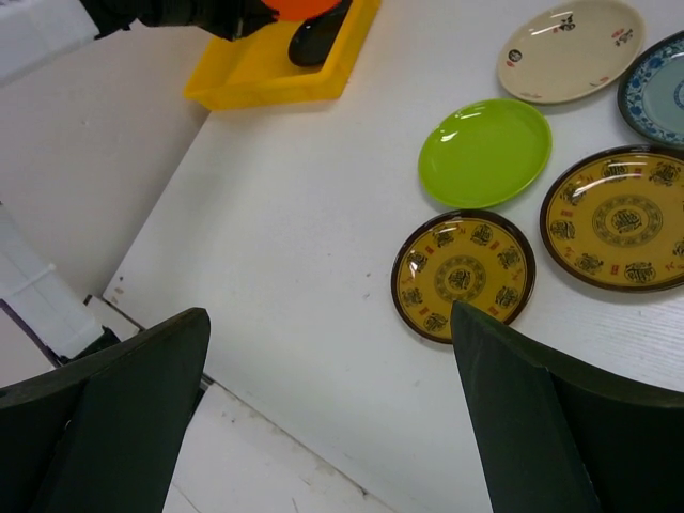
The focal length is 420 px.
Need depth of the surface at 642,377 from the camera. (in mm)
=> About 341 mm.
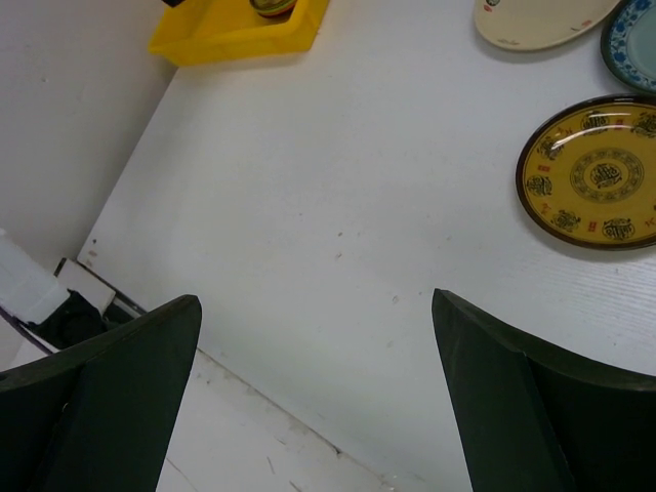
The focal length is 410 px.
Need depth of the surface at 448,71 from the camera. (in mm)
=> About 482 mm.
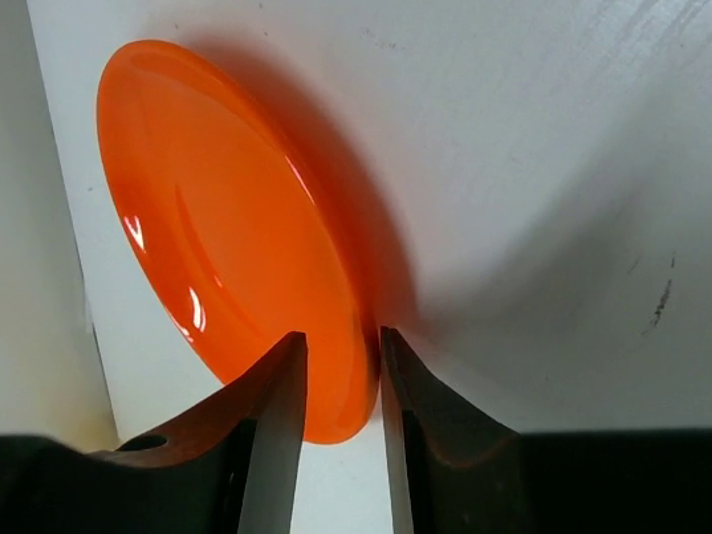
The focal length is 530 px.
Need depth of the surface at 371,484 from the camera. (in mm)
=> About 231 mm.
